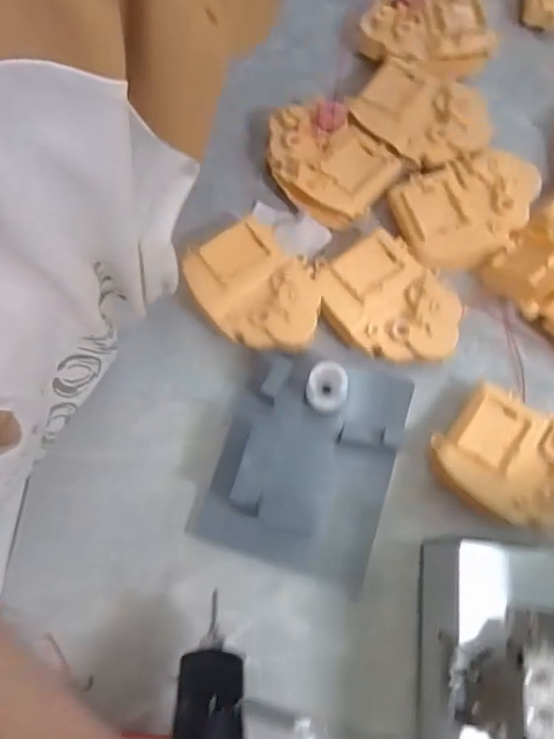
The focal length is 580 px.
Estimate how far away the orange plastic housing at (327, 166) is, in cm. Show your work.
Edges: (270, 116), (373, 204)
Real span ≈ 9.8 cm
Span in the image = √((373 − 270)² + (204 − 116)²) = 135 px
Depth = focal length × real span / span in the image = 580 × 9.8 / 135 = 42.1 cm
